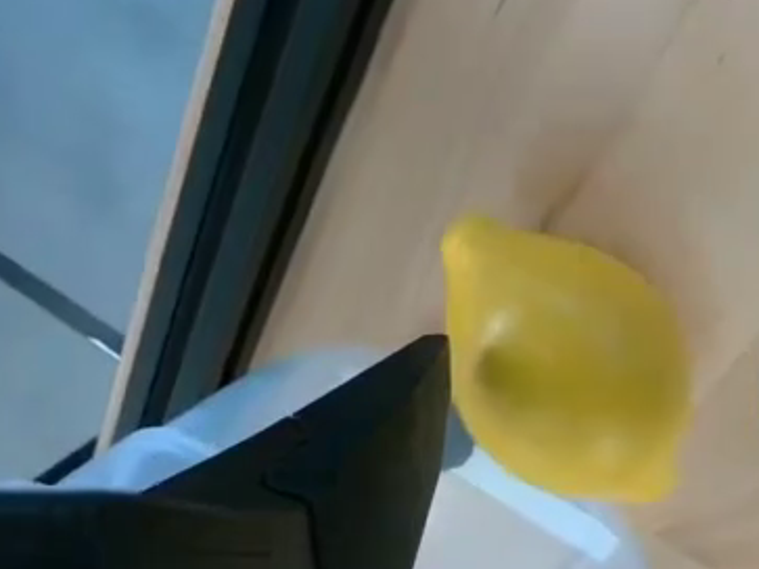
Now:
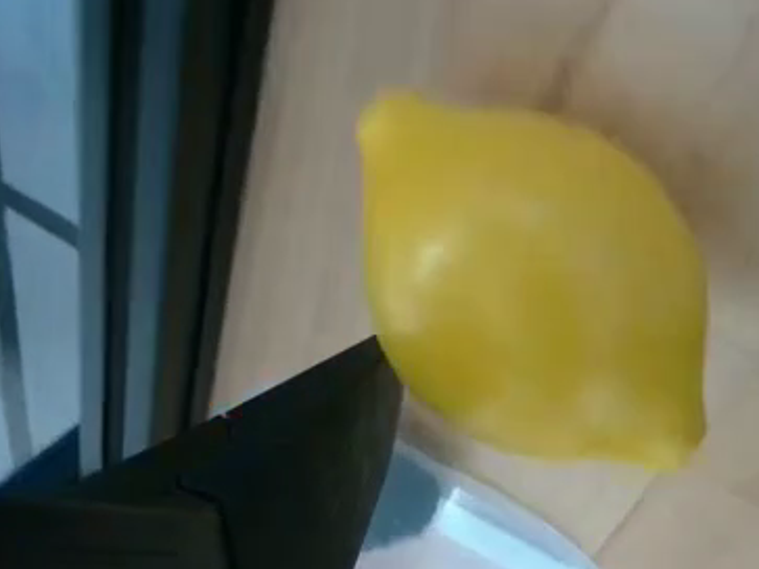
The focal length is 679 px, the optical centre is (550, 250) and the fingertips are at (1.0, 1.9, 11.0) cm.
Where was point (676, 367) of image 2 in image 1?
[666, 424]
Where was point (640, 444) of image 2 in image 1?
[638, 478]
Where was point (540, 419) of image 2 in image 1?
[565, 460]
